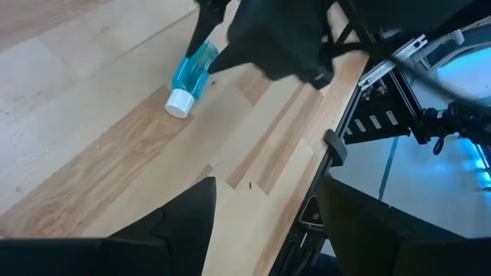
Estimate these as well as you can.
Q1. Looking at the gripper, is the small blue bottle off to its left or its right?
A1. Left, no doubt.

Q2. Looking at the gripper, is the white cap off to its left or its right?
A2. Left, no doubt.

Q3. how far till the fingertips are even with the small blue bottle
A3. 0.161 meters along the approach axis.

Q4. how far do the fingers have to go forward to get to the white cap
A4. 0.137 meters along the approach axis.

